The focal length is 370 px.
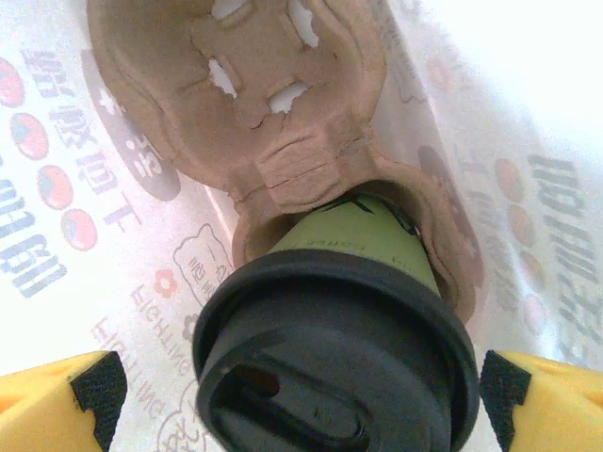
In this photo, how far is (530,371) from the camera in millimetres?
76

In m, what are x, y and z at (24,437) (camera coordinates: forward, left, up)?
(0.062, 0.047, -0.035)

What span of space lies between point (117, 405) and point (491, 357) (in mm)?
94

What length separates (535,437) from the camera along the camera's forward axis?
0.074 metres

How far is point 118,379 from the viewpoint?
0.302 feet

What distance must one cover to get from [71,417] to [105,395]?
1.2 centimetres

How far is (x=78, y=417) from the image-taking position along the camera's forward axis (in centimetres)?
7.7

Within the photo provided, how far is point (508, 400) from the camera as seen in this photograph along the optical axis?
8.3 centimetres

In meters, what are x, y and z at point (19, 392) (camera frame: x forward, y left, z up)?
(0.071, 0.054, -0.031)

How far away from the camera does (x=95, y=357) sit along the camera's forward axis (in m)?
0.084

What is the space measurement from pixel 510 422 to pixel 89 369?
9.4cm

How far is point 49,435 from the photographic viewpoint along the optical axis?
0.068 meters

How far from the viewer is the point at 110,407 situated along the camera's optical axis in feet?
0.290
